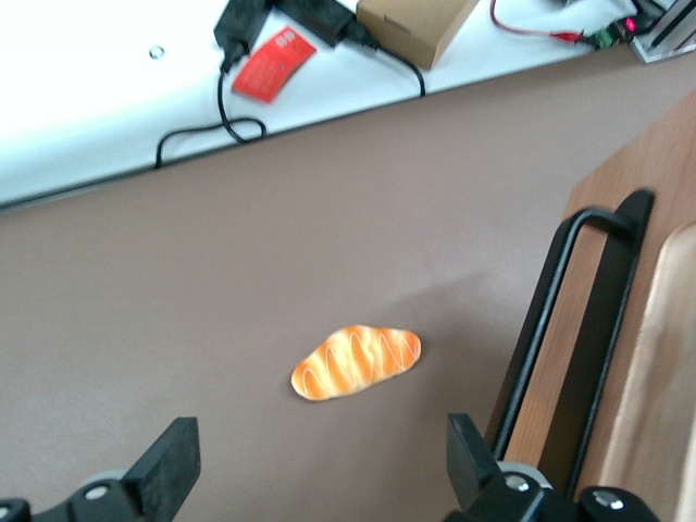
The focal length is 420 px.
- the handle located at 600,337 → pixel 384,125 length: 392 mm
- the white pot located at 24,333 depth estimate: can't see any white pot
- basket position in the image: no basket in view
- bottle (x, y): not in the image
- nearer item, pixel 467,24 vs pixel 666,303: pixel 666,303
